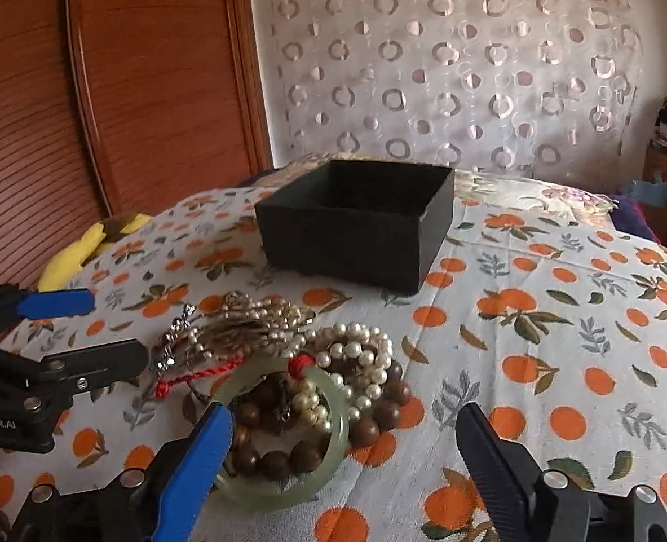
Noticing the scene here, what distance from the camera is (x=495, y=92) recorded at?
1.675 m

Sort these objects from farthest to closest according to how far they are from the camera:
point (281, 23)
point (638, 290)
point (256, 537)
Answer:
point (281, 23) → point (638, 290) → point (256, 537)

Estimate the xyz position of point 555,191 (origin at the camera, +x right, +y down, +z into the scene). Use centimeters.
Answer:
(82.7, -33.0, 110.1)

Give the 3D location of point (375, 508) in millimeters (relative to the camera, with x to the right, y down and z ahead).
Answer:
(17, 95, 116)

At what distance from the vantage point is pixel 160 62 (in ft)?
2.862

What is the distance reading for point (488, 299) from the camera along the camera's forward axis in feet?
0.725

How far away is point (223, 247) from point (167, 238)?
10.4 cm

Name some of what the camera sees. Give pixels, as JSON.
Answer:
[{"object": "pale green jade bangle", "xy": [284, 494]}, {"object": "wooden wardrobe", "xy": [36, 108]}]

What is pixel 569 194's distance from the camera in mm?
1084

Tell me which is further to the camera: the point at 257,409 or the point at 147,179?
the point at 147,179

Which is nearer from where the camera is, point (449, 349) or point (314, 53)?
point (449, 349)

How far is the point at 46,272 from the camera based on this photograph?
0.443 m

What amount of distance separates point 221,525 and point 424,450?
0.097 metres

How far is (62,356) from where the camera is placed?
10.6cm

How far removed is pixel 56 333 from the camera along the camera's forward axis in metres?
0.250

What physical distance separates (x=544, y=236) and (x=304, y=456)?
0.963ft

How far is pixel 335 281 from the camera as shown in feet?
0.849

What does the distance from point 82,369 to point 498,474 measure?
15.3cm
